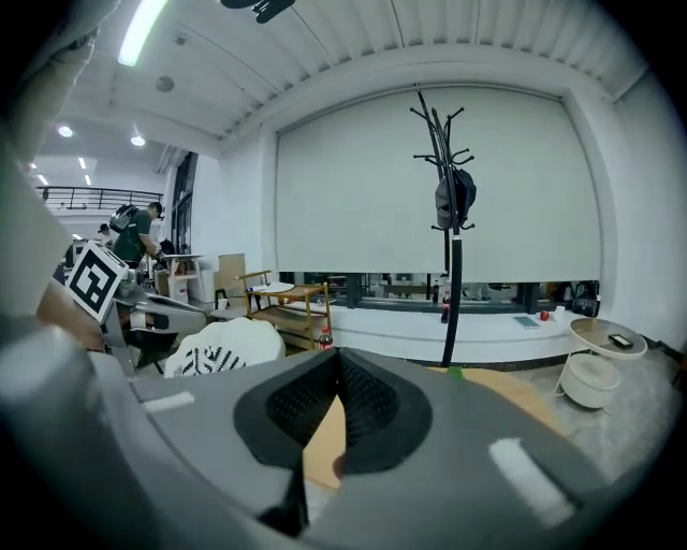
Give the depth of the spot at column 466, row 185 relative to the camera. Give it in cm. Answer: Roughly 60.4 cm
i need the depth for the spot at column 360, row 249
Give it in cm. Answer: Roughly 143.5 cm
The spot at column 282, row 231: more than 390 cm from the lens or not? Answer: No
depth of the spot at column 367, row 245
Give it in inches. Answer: Roughly 55.2 in
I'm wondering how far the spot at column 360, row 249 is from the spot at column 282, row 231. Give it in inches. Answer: Roughly 37.2 in
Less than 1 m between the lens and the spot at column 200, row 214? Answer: No
